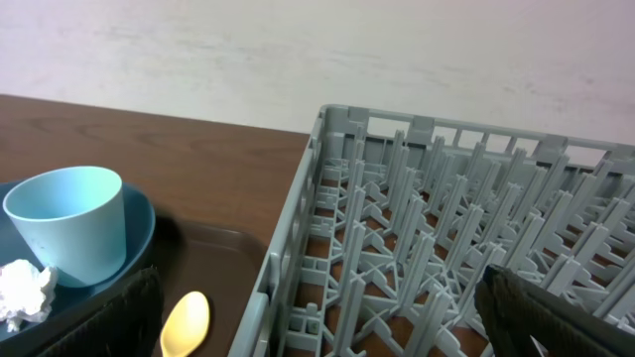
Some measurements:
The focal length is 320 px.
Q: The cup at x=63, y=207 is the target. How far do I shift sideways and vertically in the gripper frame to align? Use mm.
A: left by 217mm and down by 66mm
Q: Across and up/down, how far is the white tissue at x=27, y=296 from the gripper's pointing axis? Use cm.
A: left by 19.8cm and down by 9.5cm
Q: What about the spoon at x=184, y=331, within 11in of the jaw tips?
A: yes
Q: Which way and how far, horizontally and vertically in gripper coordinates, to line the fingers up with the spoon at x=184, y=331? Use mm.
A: left by 99mm and down by 136mm
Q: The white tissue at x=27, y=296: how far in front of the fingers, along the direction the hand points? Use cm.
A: about 9.3cm
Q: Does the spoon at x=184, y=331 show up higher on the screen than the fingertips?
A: no
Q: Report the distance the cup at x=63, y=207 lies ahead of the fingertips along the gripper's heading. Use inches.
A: about 6.5in
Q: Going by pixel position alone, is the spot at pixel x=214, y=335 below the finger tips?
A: yes
